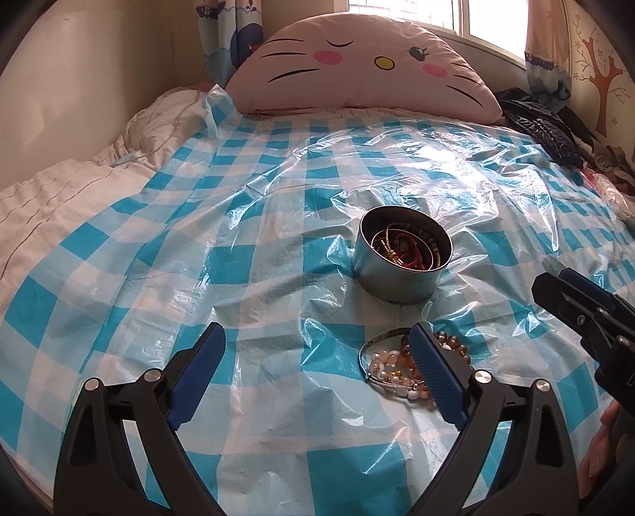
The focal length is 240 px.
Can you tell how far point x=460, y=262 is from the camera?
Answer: about 24.6 cm
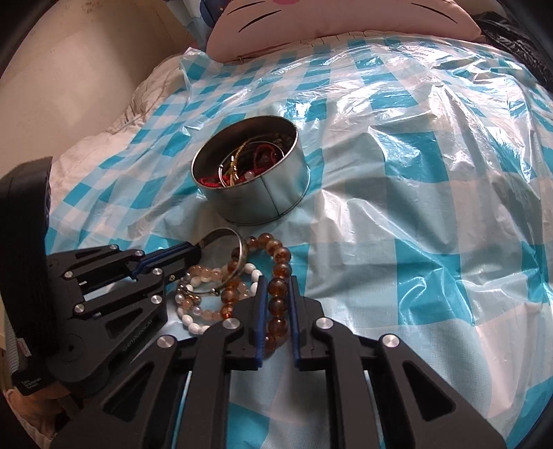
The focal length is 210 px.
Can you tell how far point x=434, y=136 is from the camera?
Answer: about 13.5 cm
